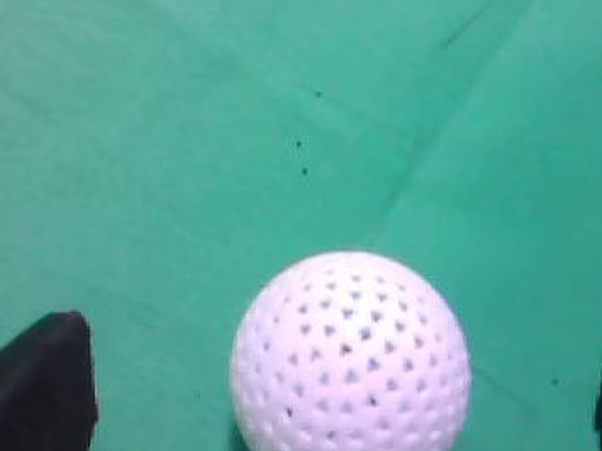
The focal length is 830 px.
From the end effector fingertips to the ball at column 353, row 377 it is 0.003 meters.
